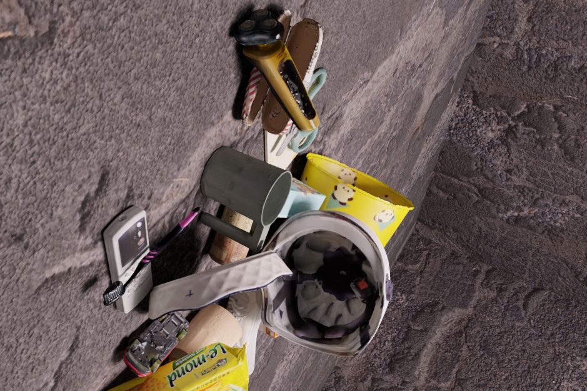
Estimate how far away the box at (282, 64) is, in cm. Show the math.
Edges: (269, 11), (270, 133)
Real span ≈ 16.8 cm
Apparent span = sqrt((270 - 269)^2 + (133 - 11)^2) = 122 px
Focal length ≈ 570 px
Depth = focal length * real span / apparent span = 570 * 16.8 / 122 = 78.5 cm
